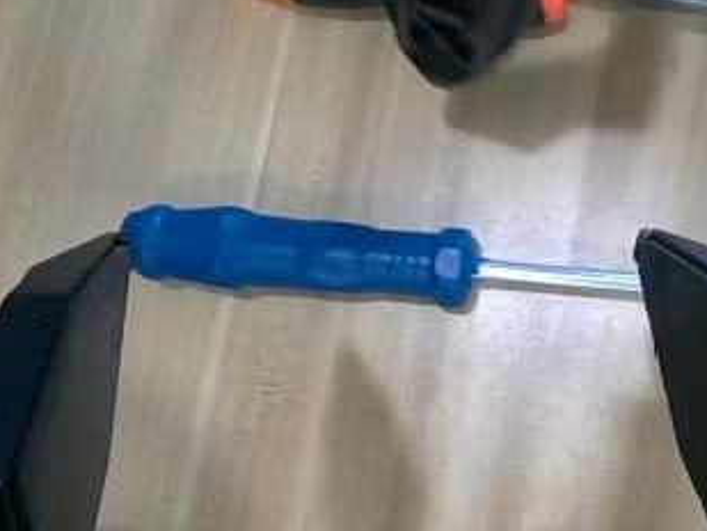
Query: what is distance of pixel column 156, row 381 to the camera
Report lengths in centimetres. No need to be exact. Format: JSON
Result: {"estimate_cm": 23}
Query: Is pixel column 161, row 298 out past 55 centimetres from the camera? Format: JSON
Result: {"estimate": false}
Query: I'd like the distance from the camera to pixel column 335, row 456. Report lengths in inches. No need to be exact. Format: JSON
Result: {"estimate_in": 9}
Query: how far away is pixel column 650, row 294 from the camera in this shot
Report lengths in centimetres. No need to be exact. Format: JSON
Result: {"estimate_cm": 13}
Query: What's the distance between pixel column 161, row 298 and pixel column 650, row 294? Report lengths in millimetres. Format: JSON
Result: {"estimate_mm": 142}
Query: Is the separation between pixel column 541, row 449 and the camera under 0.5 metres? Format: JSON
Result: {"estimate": true}
